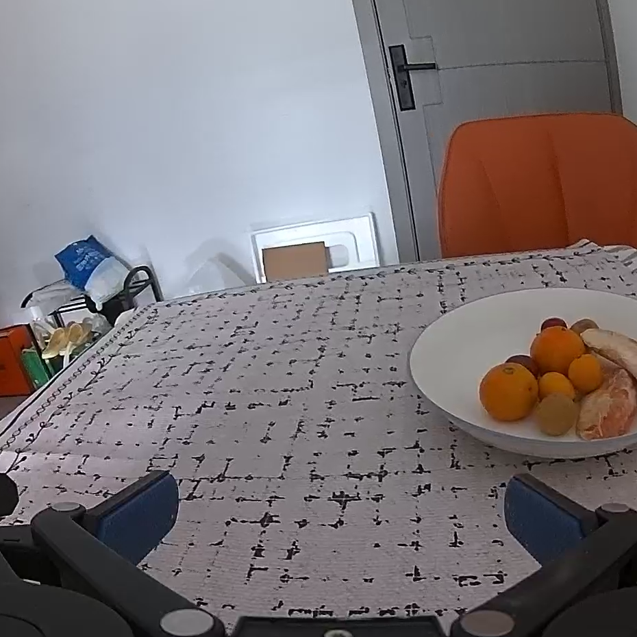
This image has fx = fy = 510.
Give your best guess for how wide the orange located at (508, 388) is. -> approx. 3.7 cm
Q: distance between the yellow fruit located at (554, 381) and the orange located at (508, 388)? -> approx. 3.4 cm
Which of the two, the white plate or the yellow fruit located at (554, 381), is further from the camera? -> the white plate
